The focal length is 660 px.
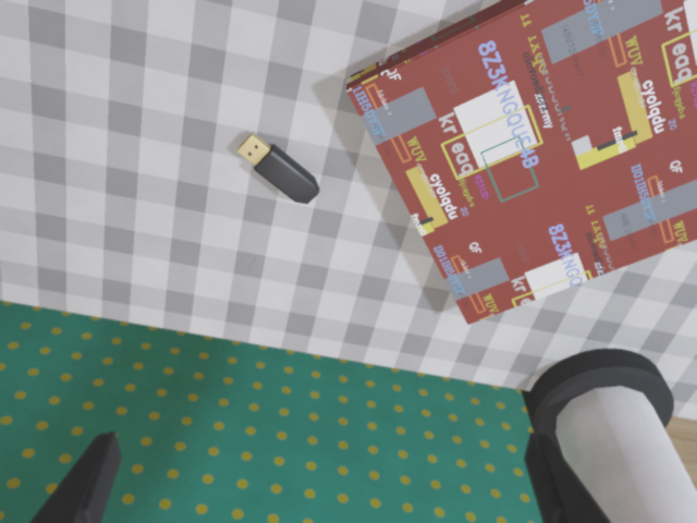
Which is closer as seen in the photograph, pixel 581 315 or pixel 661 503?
pixel 661 503

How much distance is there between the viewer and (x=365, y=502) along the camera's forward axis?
2.360 ft

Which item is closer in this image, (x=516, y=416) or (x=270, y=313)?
(x=270, y=313)

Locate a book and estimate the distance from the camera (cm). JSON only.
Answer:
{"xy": [541, 142], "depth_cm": 31.9}

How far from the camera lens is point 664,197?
0.337m

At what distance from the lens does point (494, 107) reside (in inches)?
12.18

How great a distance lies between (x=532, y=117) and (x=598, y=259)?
9.5 centimetres

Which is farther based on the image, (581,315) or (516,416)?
(516,416)

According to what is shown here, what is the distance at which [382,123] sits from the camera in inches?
12.35

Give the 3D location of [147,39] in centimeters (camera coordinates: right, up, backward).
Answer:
(-9.4, 10.4, -31.0)

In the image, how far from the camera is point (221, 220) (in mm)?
365

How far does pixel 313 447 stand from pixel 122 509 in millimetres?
217

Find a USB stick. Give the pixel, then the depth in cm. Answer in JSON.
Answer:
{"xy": [280, 169], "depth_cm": 33.7}

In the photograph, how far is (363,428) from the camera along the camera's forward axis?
806mm

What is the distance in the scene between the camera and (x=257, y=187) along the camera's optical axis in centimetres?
35.4

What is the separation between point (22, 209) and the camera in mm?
361

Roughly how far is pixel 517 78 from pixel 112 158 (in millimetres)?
207

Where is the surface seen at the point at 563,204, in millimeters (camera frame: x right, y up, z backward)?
(110, 29, -339)

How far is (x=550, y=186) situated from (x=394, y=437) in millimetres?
538
